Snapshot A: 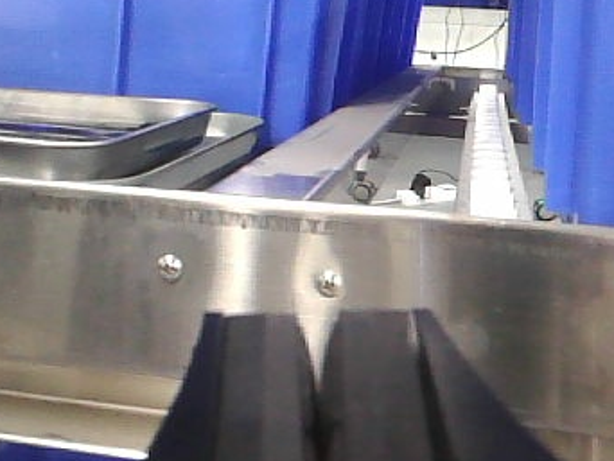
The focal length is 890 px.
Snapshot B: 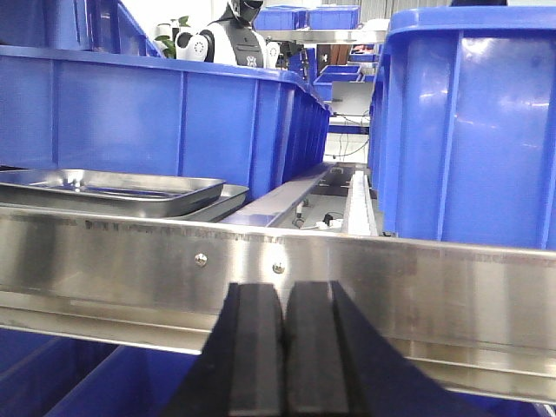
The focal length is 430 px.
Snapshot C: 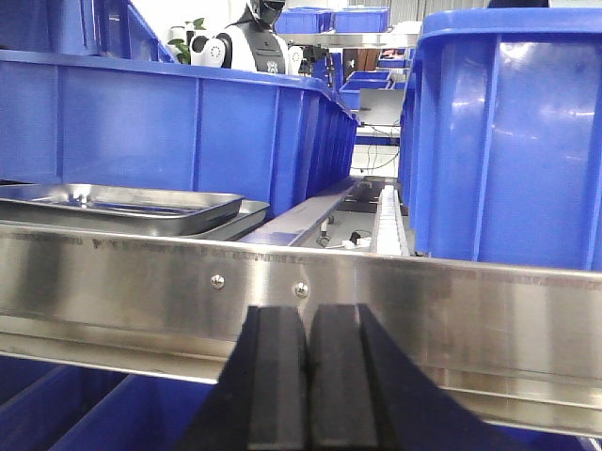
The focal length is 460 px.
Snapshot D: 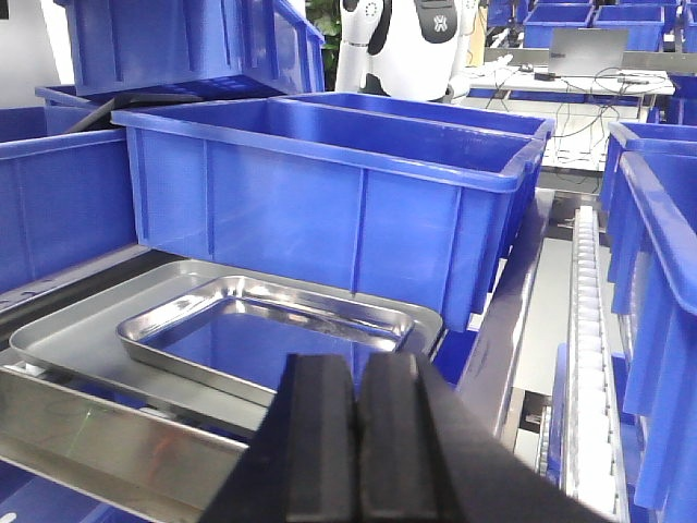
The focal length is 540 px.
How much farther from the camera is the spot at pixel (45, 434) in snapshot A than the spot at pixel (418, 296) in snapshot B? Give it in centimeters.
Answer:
7 centimeters.
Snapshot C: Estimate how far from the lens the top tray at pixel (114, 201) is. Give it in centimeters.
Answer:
56 centimeters.
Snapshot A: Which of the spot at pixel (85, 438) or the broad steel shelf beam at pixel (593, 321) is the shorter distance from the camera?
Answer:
The broad steel shelf beam at pixel (593, 321).
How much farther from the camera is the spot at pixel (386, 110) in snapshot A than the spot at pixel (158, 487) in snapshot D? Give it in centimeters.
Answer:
22 centimeters.
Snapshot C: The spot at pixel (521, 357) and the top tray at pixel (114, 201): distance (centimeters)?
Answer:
47 centimeters.
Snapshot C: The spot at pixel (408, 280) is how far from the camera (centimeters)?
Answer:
28 centimeters.
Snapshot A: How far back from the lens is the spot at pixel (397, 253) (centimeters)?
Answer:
29 centimeters.
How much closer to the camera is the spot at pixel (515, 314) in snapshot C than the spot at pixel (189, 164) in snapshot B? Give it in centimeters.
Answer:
30 centimeters.
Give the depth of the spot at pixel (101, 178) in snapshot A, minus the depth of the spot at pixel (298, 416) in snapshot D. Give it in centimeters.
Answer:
28 centimeters.
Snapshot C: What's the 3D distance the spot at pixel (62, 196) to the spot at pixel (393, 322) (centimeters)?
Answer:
44 centimeters.
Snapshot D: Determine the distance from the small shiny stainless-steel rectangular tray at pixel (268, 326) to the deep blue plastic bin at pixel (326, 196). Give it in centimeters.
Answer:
15 centimeters.
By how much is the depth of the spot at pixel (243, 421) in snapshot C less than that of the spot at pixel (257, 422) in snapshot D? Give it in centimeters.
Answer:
32 centimeters.
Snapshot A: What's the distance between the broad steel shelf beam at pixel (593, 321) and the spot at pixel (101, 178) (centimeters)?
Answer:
21 centimeters.
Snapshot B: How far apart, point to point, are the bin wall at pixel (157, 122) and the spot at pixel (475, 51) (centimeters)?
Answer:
42 centimeters.
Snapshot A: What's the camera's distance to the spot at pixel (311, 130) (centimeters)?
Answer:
49 centimeters.
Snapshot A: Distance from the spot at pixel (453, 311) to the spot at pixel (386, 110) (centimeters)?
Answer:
34 centimeters.
